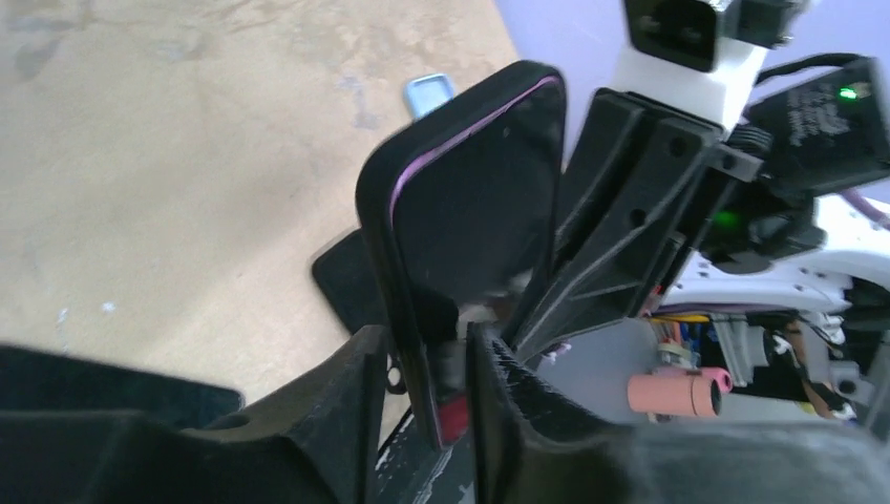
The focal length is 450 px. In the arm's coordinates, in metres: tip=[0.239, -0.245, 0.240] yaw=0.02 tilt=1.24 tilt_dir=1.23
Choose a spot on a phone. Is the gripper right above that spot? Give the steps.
Phone: pixel (456, 189)
Spot straight below the gripper: (428, 332)
Gap right in the image ≈ -0.023 m, after correcting for the viewing angle (in raw pixels, the point is right of the landing spot)
Gap up in the image ≈ 0.032 m
Image right, in the arm's axes = (cos(yaw), sin(yaw)) = (cos(0.02), sin(0.02)) = (1.000, 0.020)
Image up, in the arm's axes = (-sin(yaw), cos(yaw)) = (-0.020, 1.000)
Move = gap right * image right + gap up * image up = -0.023 * (1.000, 0.020) + 0.032 * (-0.020, 1.000) = (-0.024, 0.032) m
Goal = tip + move = (0.239, -0.245) + (-0.024, 0.032) = (0.215, -0.213) m
Length of the move = sqrt((-0.024)^2 + 0.032^2) = 0.040 m
Lined up (within 0.02 m)? 0.040 >= 0.02, so no
